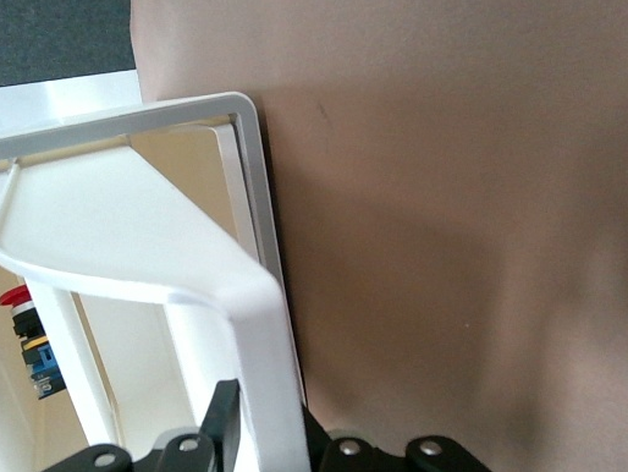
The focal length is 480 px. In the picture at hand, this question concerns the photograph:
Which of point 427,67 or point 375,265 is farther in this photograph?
point 375,265

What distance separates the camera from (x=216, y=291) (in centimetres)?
10.7

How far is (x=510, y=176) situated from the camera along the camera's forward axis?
0.486 feet

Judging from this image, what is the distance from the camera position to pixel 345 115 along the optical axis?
0.22m

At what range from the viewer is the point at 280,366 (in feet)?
0.36

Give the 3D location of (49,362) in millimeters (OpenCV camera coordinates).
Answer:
(-178, 85, 306)

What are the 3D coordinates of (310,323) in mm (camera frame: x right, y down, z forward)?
(-2, 61, 328)

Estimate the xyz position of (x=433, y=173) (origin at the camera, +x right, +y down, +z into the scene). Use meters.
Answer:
(0.044, -0.023, 0.178)

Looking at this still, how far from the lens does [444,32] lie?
15.7 centimetres

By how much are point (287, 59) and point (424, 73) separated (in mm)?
112

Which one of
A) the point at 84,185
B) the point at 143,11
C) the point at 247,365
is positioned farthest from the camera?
the point at 143,11

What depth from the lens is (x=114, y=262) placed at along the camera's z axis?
12.4cm

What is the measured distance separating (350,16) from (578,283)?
136 millimetres

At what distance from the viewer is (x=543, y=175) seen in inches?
5.41

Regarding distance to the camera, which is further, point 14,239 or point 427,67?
point 427,67

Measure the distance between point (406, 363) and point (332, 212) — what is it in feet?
0.28

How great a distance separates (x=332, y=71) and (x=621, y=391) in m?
0.17

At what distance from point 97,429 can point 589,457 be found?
29.3 cm

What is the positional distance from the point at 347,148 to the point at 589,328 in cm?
13.0

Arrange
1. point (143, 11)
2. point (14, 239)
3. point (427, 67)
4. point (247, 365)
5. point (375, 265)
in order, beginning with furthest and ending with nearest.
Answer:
point (143, 11), point (375, 265), point (427, 67), point (14, 239), point (247, 365)

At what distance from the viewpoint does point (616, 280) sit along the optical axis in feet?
0.41

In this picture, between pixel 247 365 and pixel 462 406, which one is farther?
pixel 462 406

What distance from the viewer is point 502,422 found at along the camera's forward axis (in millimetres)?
177
